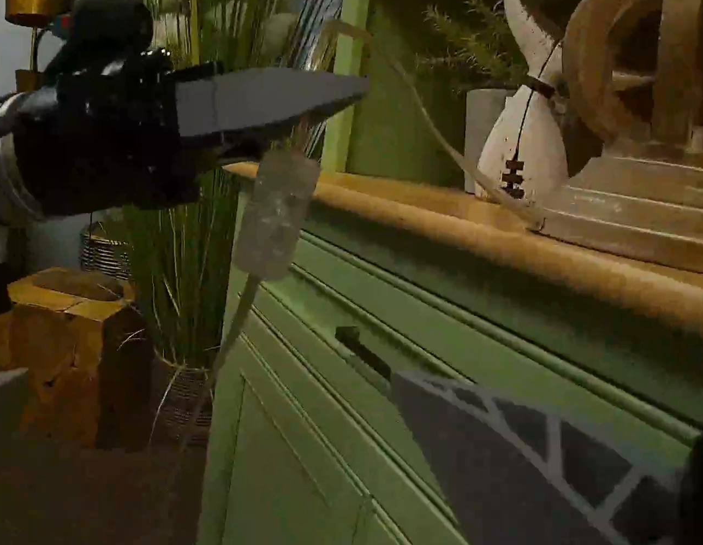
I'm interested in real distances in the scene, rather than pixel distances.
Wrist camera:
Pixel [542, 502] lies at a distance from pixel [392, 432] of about 14.3 in.
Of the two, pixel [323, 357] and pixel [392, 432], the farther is pixel [323, 357].
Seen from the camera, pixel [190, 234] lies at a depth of 48.6 in.
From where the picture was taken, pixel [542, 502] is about 3.1 in away.
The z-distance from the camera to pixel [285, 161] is 9.3 in.
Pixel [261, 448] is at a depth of 26.8 in.
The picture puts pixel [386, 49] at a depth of 31.3 in.
